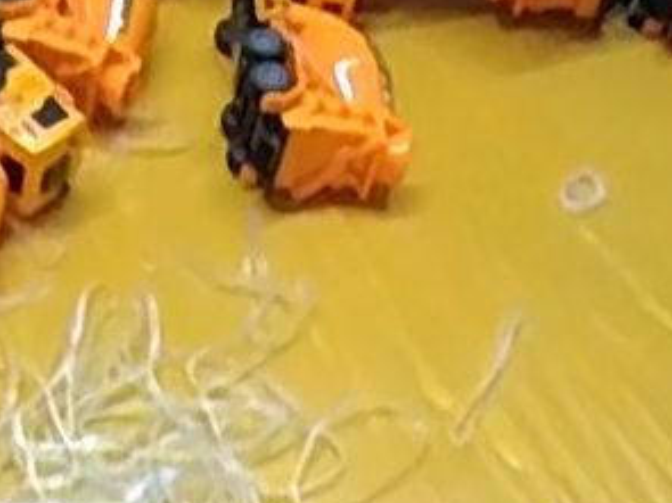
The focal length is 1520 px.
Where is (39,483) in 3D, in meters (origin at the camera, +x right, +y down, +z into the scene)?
(-0.078, 0.062, 0.402)

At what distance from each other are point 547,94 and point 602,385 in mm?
135

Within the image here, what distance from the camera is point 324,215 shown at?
49.6 cm

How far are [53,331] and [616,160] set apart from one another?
0.210m

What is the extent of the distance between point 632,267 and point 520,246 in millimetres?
38

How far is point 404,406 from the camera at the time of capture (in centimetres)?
44.4

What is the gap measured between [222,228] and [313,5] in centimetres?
9.4

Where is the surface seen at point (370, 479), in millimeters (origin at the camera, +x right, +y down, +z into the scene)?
(9, 63, 424)

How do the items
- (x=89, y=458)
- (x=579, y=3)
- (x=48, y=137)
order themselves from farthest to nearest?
(x=579, y=3), (x=48, y=137), (x=89, y=458)

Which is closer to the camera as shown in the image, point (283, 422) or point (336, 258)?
point (283, 422)

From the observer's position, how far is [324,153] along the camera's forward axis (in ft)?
1.593

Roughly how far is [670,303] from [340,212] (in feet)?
0.361

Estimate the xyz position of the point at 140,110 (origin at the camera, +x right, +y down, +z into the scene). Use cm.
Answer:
(-6.7, -4.8, 52.1)

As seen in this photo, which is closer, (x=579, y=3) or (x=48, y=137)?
(x=48, y=137)

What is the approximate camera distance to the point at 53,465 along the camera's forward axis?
16.03 inches

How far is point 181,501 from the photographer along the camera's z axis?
1.321 feet

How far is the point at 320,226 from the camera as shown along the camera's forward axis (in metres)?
0.492

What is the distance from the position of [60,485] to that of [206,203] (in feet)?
0.409

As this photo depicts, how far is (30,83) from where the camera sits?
0.466 metres

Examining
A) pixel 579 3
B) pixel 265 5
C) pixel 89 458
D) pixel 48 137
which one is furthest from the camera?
pixel 579 3

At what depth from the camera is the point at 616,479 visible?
0.438m

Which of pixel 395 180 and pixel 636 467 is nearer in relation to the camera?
pixel 636 467

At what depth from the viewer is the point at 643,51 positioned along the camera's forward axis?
0.592 meters
